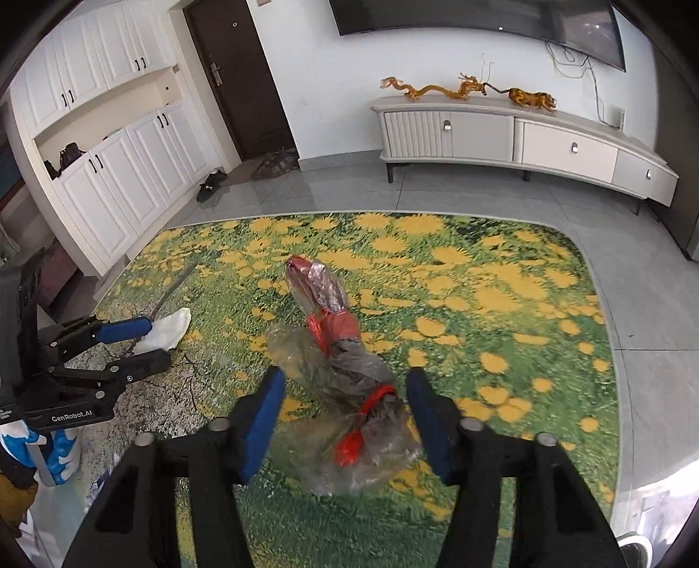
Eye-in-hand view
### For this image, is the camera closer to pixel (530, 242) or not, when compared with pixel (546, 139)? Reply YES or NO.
YES

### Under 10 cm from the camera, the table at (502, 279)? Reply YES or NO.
NO

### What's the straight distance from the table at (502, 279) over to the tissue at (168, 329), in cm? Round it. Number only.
27

